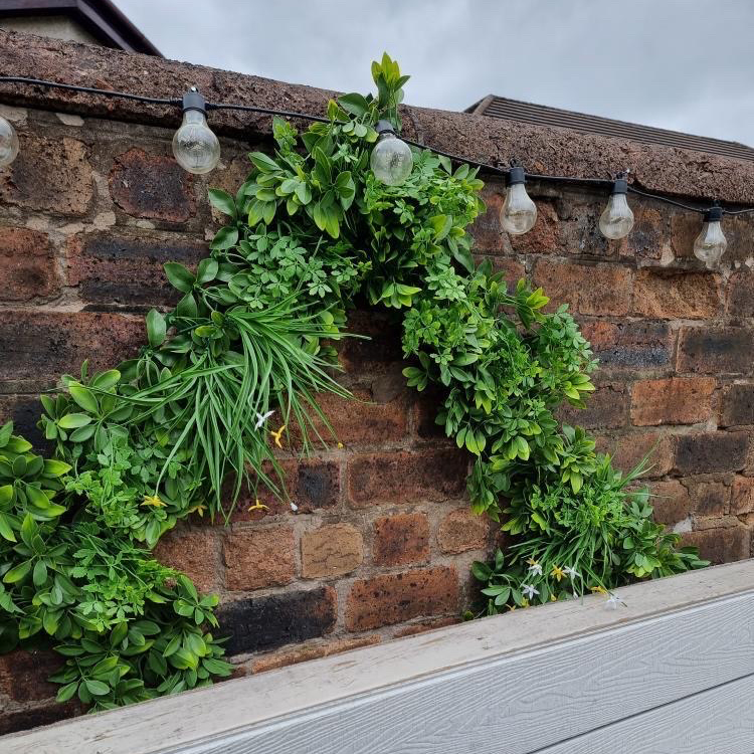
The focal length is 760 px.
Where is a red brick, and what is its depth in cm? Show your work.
Location: (128, 266)
Endpoints: (67, 269), (206, 254)
Span in the image = √((206 − 67)² + (269 − 254)²) = 140 px
Actual span ≈ 21.9 cm
Distance = focal length × actual span ÷ span in the image = 760 × 21.9 ÷ 140 = 118.9 cm
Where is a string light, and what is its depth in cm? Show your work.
Location: (518, 204)
Endpoints: (517, 165), (518, 234)
Span in the image = √((518 − 517)² + (234 − 165)²) = 69 px
Actual span ≈ 12.0 cm
Distance = focal length × actual span ÷ span in the image = 760 × 12.0 ÷ 69 = 132.2 cm
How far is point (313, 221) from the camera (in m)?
1.221
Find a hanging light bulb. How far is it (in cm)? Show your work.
Location: (195, 137)
Endpoints: (191, 87), (199, 174)
Span in the image = √((199 − 191)² + (174 − 87)²) = 87 px
Actual span ≈ 12.6 cm
Distance = focal length × actual span ÷ span in the image = 760 × 12.6 ÷ 87 = 110.1 cm
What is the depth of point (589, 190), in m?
1.480
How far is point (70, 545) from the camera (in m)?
1.128
